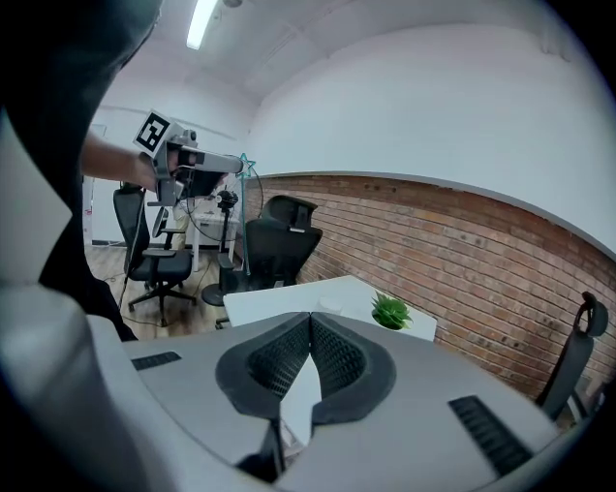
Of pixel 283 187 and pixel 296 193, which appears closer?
pixel 296 193

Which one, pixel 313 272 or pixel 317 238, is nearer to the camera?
pixel 317 238

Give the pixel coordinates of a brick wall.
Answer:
(453, 259)

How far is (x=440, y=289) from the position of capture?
60.1cm

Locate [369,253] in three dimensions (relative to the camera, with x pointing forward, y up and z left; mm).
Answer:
(905, -48, -398)

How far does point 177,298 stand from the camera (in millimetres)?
1187

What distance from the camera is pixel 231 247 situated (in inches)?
83.33

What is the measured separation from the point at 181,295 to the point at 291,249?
1276mm

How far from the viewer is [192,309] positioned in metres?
1.150

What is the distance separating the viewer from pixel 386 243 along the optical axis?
0.827 metres

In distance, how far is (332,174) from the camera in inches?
40.79

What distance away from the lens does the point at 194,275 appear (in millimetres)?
1685

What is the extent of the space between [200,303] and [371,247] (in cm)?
167.0

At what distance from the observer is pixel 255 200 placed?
2.043m

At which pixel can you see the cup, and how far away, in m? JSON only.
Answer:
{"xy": [331, 304], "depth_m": 0.428}

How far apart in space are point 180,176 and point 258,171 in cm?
191.6

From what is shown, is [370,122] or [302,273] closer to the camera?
[370,122]

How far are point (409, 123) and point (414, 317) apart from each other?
105.4cm

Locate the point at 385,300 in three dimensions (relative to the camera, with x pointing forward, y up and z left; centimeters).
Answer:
(40.4, -16.9, -23.5)
